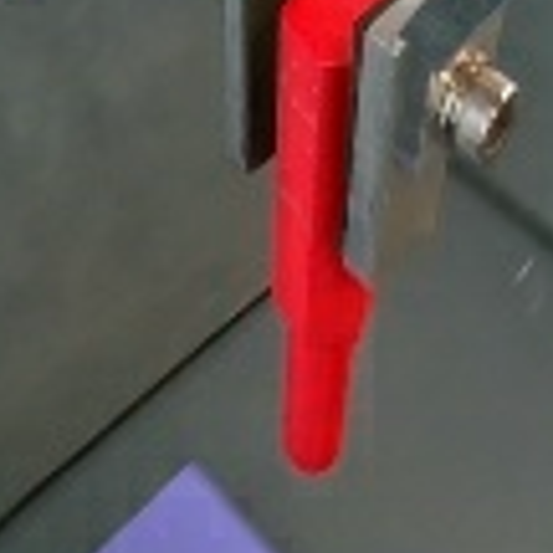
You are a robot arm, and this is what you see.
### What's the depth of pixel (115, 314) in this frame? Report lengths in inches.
19.7 inches

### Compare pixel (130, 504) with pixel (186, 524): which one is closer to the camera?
Pixel (186, 524)

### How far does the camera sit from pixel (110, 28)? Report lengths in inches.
20.2 inches

